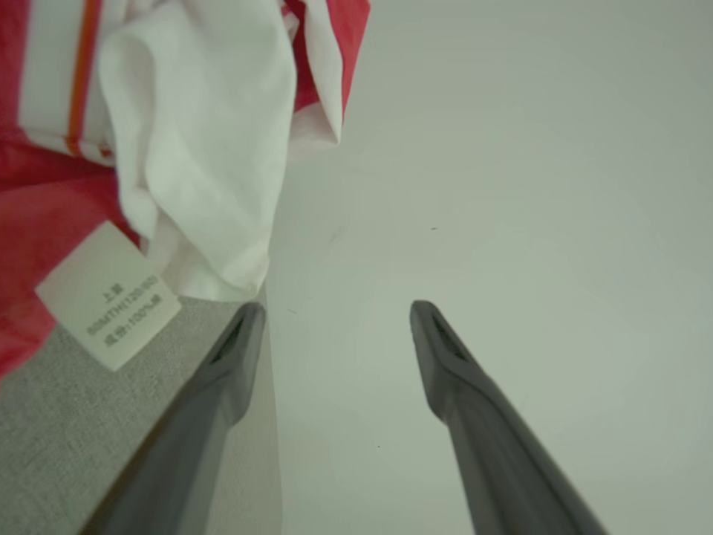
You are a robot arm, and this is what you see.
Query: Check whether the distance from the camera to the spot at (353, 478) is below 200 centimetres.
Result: yes
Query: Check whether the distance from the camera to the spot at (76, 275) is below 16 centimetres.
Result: yes
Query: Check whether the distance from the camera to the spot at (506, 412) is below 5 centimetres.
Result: no
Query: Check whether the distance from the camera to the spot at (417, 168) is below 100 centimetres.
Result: yes
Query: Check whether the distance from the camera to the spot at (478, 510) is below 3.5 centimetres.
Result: no
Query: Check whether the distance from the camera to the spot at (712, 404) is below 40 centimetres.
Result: no
